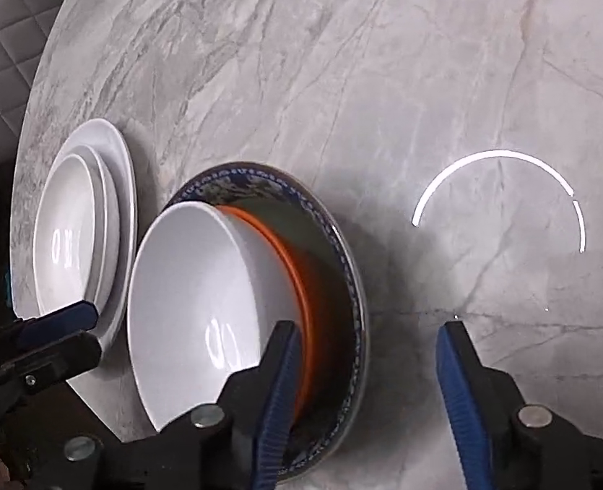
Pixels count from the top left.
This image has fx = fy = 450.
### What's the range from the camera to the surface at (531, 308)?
16.2 cm

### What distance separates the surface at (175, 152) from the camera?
31.3 cm

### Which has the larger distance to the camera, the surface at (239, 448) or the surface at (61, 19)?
the surface at (61, 19)

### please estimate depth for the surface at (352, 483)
20.6 cm

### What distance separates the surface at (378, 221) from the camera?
20.8 cm

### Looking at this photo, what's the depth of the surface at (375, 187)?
21.1 cm

